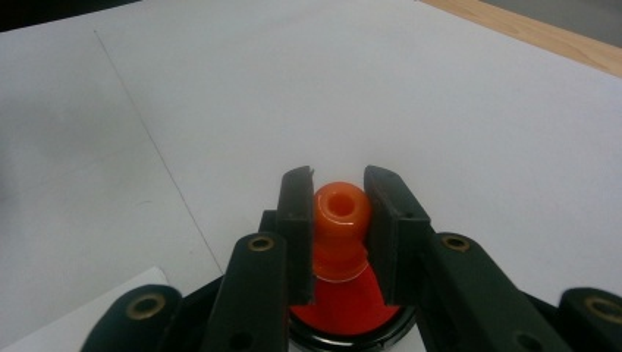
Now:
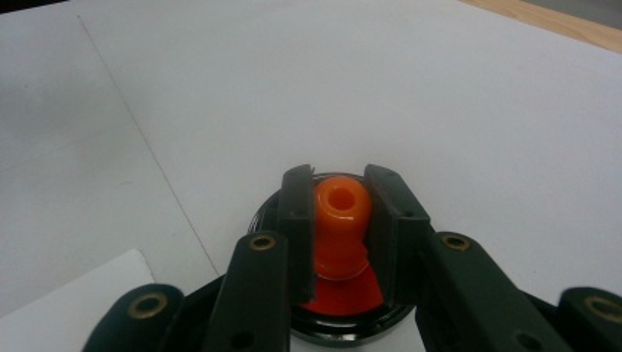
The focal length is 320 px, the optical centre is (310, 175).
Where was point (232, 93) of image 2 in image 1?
[243, 112]
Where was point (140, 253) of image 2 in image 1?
[160, 270]
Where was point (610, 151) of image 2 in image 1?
[602, 177]
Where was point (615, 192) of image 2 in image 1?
[604, 218]
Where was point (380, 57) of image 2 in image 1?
[385, 77]
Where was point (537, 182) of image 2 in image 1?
[531, 207]
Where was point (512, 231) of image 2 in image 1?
[505, 254]
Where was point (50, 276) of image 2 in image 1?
[79, 290]
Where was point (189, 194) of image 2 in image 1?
[205, 213]
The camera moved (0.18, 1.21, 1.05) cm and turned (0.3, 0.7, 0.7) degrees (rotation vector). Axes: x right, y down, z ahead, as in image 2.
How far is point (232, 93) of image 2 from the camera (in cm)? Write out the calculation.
Match in image 1: (243, 112)
Lens distortion: small
Corrected for the turn = (243, 112) rotated by (-0.3, -0.7, -0.7) degrees = (238, 114)
Shift in y = 114 − 93 = 21 px
Pixels from centre = 114 − 175 = -61 px
Depth = (focal length × move down − pixels from centre × move ahead) ÷ shift = (320 × 1.21 − (-61) × 1.05) ÷ 21 = (387.2 − (-64.05)) ÷ 21 = 451.25 ÷ 21 = 21.5 cm
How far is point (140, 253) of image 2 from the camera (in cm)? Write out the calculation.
Match in image 1: (160, 270)
Lens distortion: small
Corrected for the turn = (160, 270) rotated by (-0.3, -0.7, -0.7) degrees = (156, 274)
Shift in y = 274 − 253 = 21 px
Pixels from centre = 274 − 175 = 99 px
Depth = (focal length × move down − pixels from centre × move ahead) ÷ shift = (320 × 1.21 − 99 × 1.05) ÷ 21 = (387.2 − 103.95) ÷ 21 = 283.25 ÷ 21 = 13.5 cm
